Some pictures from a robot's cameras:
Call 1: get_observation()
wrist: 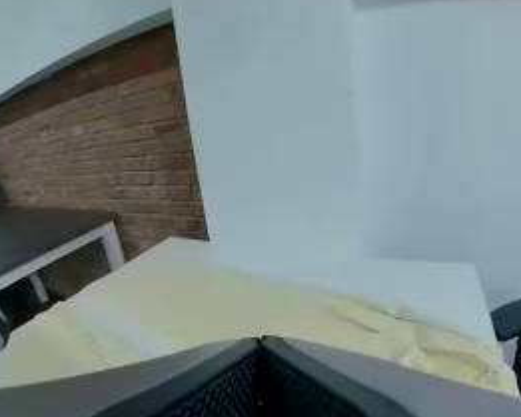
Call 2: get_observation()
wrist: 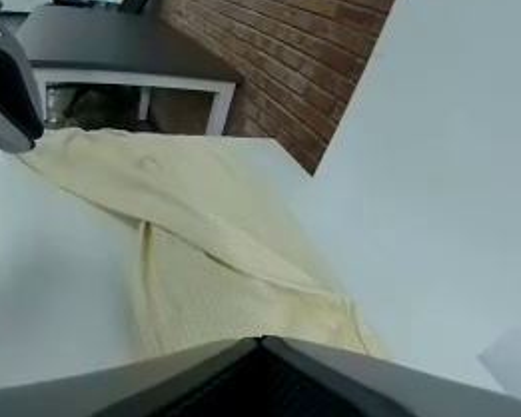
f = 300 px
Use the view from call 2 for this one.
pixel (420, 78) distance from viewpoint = 0.378 metres
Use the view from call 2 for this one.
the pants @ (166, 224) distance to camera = 0.418 metres
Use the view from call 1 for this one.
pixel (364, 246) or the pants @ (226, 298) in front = the pants @ (226, 298)
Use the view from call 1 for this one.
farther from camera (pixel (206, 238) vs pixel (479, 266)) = pixel (206, 238)
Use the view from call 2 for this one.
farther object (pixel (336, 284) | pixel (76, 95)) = pixel (76, 95)
